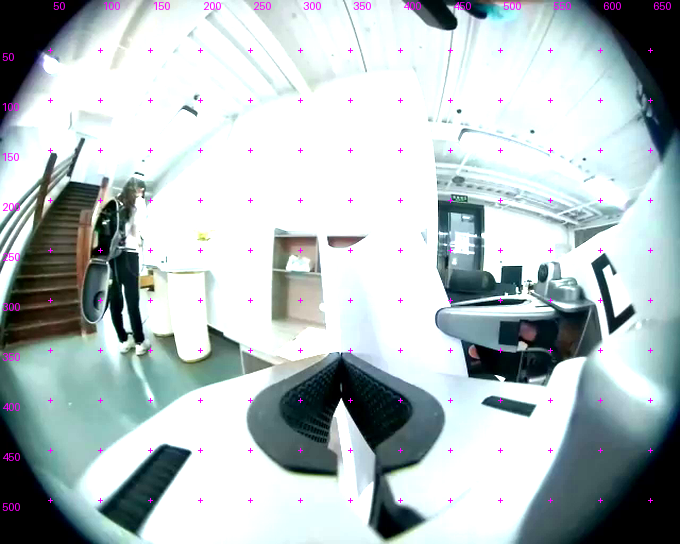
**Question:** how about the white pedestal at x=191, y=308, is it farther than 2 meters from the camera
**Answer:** no

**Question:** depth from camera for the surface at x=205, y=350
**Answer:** 1.019 meters

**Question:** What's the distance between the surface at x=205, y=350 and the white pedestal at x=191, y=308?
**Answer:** 0.382 meters

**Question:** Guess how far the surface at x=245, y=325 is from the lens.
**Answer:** 0.852 meters

